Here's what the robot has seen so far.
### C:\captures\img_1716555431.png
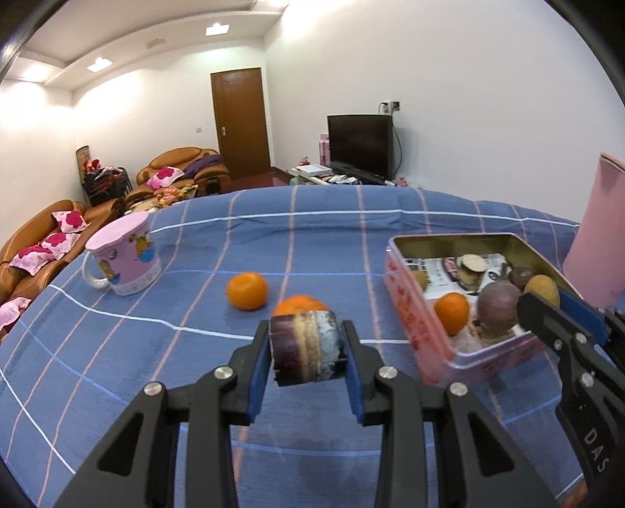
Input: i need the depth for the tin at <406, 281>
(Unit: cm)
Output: 18.5 cm
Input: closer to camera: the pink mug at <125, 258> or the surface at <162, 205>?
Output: The pink mug at <125, 258>
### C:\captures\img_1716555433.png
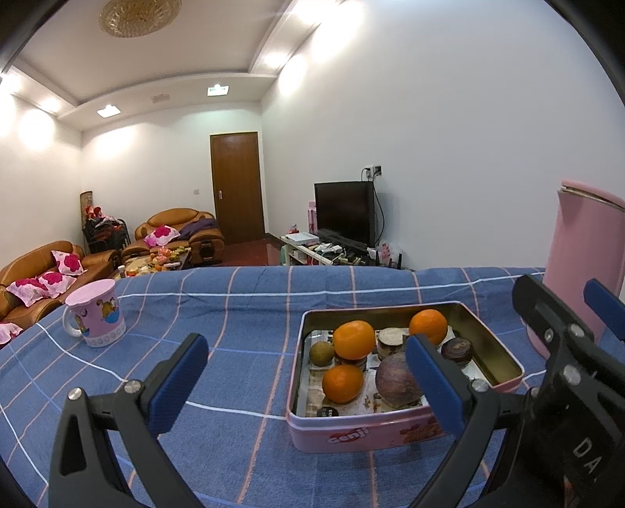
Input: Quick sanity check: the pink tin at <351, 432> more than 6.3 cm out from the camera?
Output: Yes
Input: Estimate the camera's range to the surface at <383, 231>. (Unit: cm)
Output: 162.6 cm
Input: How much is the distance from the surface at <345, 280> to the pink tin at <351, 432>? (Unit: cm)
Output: 21.9 cm
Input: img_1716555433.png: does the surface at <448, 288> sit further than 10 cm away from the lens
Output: Yes
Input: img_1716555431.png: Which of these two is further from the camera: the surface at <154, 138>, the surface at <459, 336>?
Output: The surface at <154, 138>
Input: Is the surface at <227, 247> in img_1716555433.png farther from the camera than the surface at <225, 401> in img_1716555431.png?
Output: Yes
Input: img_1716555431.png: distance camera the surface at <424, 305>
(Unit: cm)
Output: 15.2 cm
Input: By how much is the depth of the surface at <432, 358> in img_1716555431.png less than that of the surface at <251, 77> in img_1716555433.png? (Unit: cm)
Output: 266.3 cm
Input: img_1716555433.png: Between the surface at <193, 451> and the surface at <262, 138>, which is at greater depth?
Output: The surface at <262, 138>
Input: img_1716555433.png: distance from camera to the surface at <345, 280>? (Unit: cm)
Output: 32.9 cm
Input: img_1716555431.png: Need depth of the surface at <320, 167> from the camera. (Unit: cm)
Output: 207.8 cm
